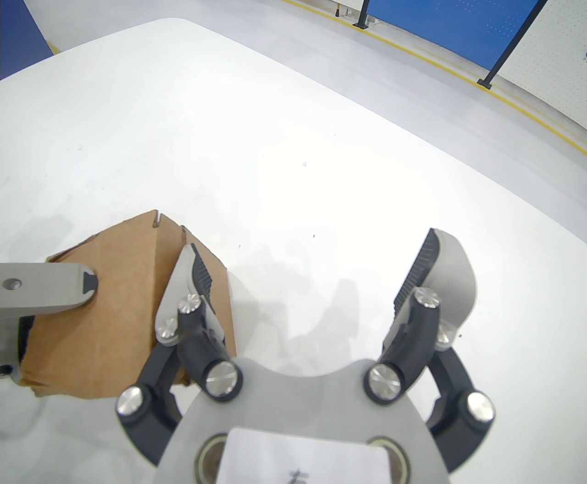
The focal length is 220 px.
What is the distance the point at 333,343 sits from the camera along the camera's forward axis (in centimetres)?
19.1

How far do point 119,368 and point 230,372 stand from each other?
7.4 centimetres

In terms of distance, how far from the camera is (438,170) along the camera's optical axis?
12.84 inches

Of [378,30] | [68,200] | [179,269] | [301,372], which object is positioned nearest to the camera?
[179,269]

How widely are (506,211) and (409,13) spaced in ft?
9.91

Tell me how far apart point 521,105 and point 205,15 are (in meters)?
3.31

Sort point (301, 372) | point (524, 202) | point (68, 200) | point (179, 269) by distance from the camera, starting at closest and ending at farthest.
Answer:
1. point (179, 269)
2. point (301, 372)
3. point (68, 200)
4. point (524, 202)

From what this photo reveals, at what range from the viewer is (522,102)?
6.678 feet

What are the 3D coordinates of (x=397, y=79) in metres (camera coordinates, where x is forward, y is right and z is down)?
(1.914, 0.857, -1.359)

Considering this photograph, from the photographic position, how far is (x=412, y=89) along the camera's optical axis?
73.28 inches

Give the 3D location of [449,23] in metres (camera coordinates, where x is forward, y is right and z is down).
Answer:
(1.989, 1.432, -2.032)

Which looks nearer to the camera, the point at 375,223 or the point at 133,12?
the point at 375,223

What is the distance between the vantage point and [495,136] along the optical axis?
168.5cm

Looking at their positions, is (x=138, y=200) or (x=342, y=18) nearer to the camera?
(x=138, y=200)

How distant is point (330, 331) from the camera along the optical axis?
19.5 centimetres

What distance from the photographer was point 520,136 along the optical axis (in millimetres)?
1752

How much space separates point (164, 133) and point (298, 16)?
3136mm

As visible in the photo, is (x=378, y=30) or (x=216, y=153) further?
(x=378, y=30)

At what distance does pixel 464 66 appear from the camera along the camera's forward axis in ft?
7.19

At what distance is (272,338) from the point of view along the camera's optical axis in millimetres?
186

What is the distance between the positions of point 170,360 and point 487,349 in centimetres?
27.3

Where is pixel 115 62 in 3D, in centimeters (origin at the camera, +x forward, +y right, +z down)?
(34.8, -32.8, -29.8)

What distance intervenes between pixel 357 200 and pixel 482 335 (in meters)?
0.19
